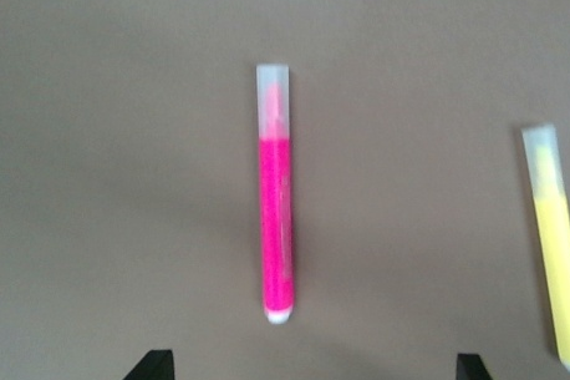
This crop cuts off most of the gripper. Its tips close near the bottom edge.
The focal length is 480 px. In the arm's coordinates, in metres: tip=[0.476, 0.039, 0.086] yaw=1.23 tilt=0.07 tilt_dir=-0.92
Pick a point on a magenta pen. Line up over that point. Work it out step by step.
Magenta pen: pixel (271, 76)
Where the gripper would land: (336, 270)
Offset right in the image ≈ -0.031 m
Offset up in the image ≈ 0.102 m
Image right, in the arm's axes = (cos(yaw), sin(yaw)) = (cos(1.23), sin(1.23)) = (0.334, 0.942)
Image up, in the arm's axes = (-sin(yaw), cos(yaw)) = (-0.942, 0.334)
Move = offset right × image right + offset up × image up = -0.031 × (0.334, 0.942) + 0.102 × (-0.942, 0.334) = (-0.106, 0.005) m
New position = tip + move = (0.476, 0.039) + (-0.106, 0.005) = (0.370, 0.044) m
Length of the move = √((-0.106)² + 0.005²) = 0.106 m
Lined up already (within 0.02 m)? 0.106 ≥ 0.02, so no
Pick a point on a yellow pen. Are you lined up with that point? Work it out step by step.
Yellow pen: pixel (540, 141)
Where the gripper would land: (336, 270)
Offset right in the image ≈ 0.101 m
Offset up in the image ≈ 0.070 m
Image right, in the arm's axes = (cos(yaw), sin(yaw)) = (cos(1.23), sin(1.23)) = (0.334, 0.942)
Image up, in the arm's axes = (-sin(yaw), cos(yaw)) = (-0.942, 0.334)
Move = offset right × image right + offset up × image up = 0.101 × (0.334, 0.942) + 0.070 × (-0.942, 0.334) = (-0.032, 0.119) m
New position = tip + move = (0.476, 0.039) + (-0.032, 0.119) = (0.444, 0.158) m
Length of the move = √((-0.032)² + 0.119²) = 0.123 m
Lined up (within 0.02 m)? 0.123 ≥ 0.02, so no
